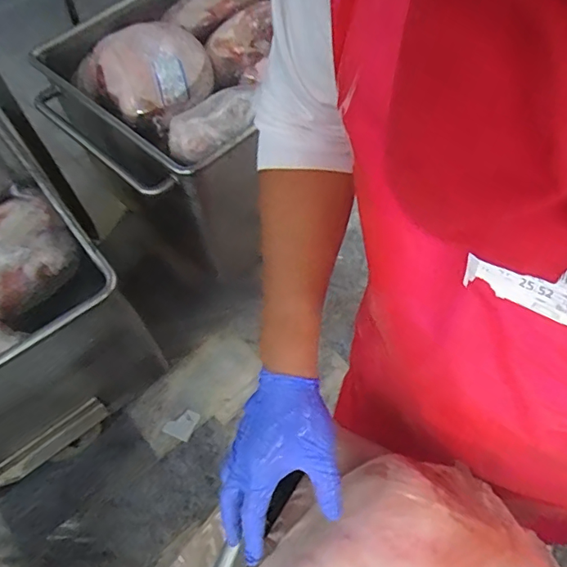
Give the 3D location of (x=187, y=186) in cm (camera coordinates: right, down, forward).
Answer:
(-20.6, -20.8, 106.3)

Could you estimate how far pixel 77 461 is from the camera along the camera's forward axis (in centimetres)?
136.2

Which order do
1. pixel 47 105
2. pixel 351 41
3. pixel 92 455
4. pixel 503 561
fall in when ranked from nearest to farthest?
1. pixel 351 41
2. pixel 503 561
3. pixel 47 105
4. pixel 92 455

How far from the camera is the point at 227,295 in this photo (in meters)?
1.576

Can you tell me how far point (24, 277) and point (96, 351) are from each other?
1.023ft

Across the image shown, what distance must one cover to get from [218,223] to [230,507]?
0.750 meters

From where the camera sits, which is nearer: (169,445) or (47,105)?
(47,105)

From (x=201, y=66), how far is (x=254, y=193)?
33.1 cm

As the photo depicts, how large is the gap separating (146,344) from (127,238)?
2.361 feet

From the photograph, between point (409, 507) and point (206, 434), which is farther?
point (206, 434)

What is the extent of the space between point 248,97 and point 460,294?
34.98 inches

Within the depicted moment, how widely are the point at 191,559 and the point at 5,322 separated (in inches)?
30.63

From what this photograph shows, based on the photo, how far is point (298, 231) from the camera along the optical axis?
461 millimetres

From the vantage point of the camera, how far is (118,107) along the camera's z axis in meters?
1.120

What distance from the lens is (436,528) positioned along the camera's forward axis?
0.445 meters

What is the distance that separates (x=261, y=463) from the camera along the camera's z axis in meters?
0.442

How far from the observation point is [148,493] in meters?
1.319

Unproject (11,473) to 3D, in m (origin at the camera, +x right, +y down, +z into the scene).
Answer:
(-0.587, 0.409, 1.060)

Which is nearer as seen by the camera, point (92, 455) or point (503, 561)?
point (503, 561)

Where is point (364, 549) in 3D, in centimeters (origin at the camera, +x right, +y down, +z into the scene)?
(7.1, 23.4, 43.1)

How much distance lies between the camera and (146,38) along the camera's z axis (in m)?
1.149

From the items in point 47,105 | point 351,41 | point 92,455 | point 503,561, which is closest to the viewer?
point 351,41

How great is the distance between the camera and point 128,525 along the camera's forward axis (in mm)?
1273
